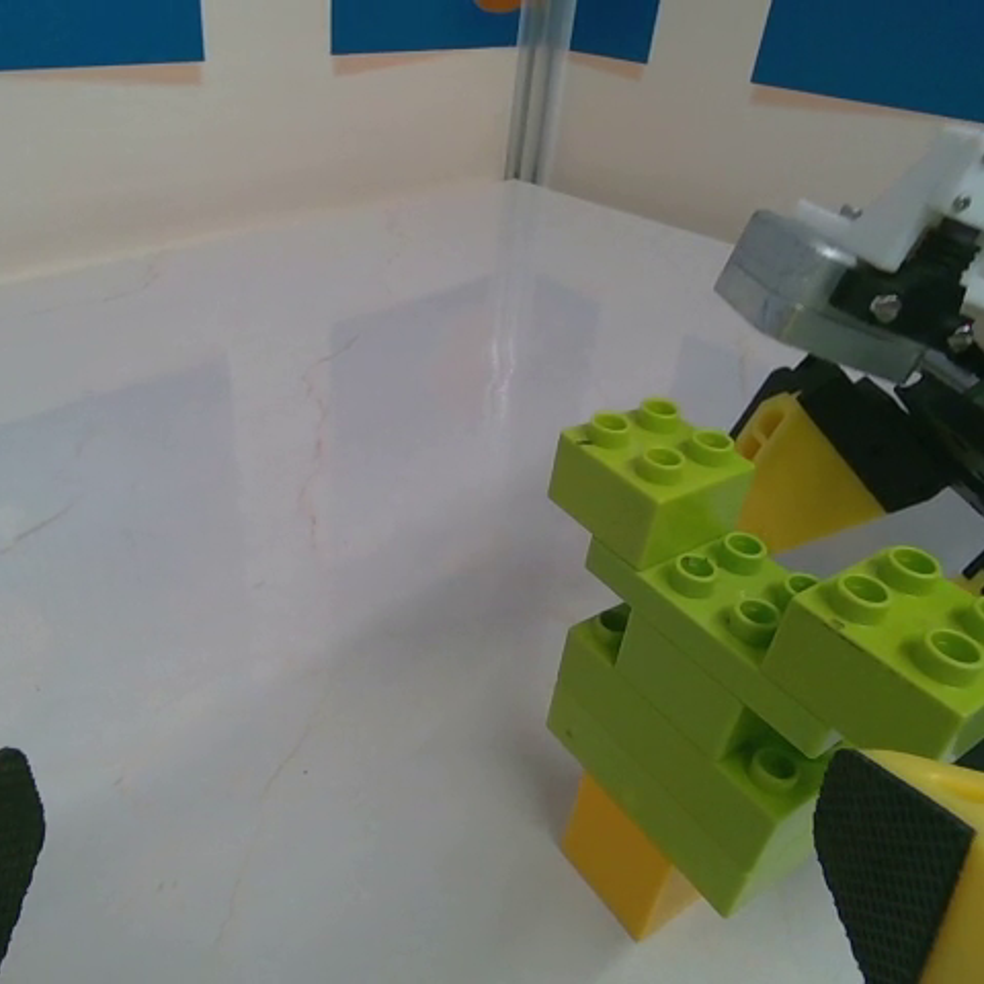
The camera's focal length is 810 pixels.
Q1. what's the in-plane offset to the green toy block seen at (657,486) from the tool tip's line
Measure in cm. Count right and down as positive.
A1. 4.8, 0.0

Q2. distance camera the green toy block seen at (657,486)
Measure in cm.
A2. 16.7

Q3. What is the depth gap between the gripper fingertips and the long lime-green brick seen at (693,595), along the approach direction only? Measure in cm.
A3. 7.2

Q4. is the long lime-green brick seen at (693,595) more right than the gripper fingers
A4. Yes.

